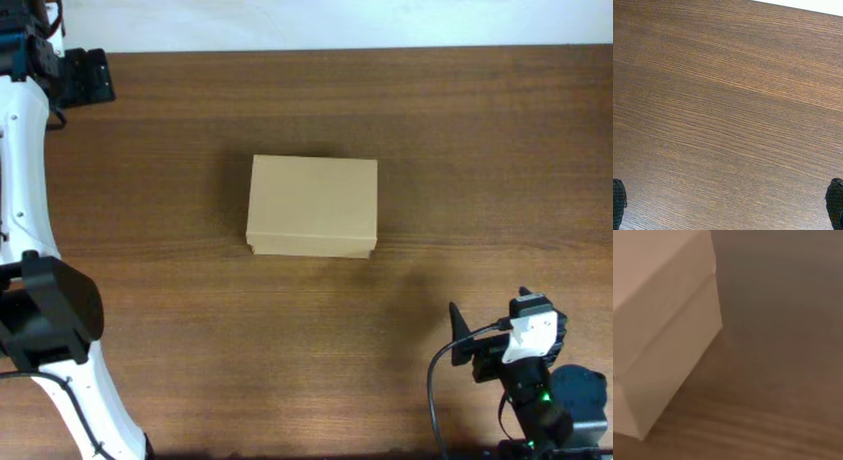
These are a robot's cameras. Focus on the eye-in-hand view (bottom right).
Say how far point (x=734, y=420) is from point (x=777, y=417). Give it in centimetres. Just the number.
3.1
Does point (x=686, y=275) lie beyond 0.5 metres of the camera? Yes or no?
No
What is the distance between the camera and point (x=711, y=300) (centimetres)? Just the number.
36.5
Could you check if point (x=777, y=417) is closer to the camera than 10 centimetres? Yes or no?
No
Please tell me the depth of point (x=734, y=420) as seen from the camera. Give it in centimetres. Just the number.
31.2
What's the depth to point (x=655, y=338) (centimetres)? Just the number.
29.8
